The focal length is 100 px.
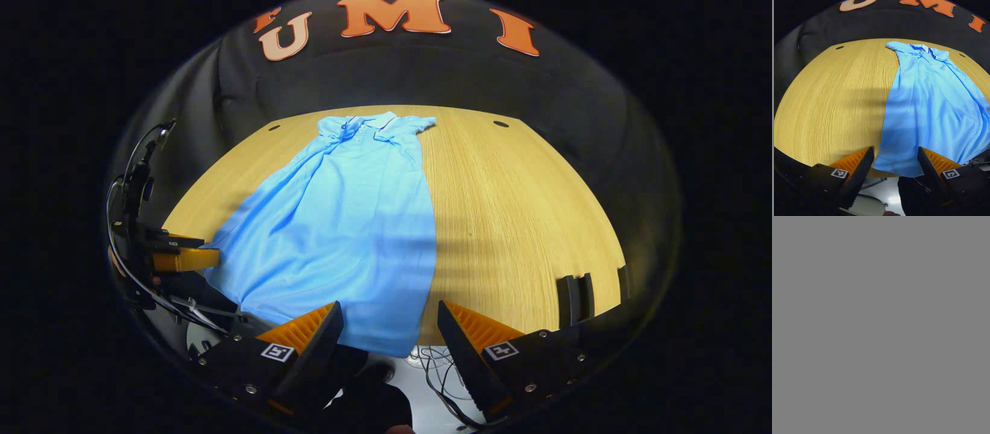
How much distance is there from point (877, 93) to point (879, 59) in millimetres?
183

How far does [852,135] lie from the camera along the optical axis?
16.3 cm

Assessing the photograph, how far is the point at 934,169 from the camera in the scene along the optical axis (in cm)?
6.9

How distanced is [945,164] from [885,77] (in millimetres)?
248

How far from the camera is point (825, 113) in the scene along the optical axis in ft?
0.63

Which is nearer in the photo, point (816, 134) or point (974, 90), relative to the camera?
point (816, 134)

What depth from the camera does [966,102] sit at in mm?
184

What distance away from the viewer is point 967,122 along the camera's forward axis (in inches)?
5.61

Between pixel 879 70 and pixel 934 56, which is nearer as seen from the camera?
pixel 879 70

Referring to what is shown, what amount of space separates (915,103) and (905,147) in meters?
0.10

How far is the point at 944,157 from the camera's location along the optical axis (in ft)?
0.29

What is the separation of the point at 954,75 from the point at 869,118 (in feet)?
1.09

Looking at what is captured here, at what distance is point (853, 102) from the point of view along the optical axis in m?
0.20

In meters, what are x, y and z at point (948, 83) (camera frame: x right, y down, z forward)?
(0.191, -0.084, 0.223)

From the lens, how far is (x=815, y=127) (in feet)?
0.57

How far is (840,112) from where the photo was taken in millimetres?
191

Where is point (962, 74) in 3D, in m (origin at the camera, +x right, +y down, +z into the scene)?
(0.300, -0.150, 0.250)

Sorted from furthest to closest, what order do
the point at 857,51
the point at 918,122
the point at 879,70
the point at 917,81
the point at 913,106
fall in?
1. the point at 857,51
2. the point at 879,70
3. the point at 917,81
4. the point at 913,106
5. the point at 918,122

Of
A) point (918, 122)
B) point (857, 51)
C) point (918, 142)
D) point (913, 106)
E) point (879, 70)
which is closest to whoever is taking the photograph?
point (918, 142)

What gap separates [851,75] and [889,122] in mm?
198

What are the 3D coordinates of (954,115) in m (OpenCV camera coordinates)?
(0.151, 0.017, 0.158)

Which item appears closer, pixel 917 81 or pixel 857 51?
pixel 917 81

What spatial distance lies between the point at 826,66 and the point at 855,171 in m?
0.41
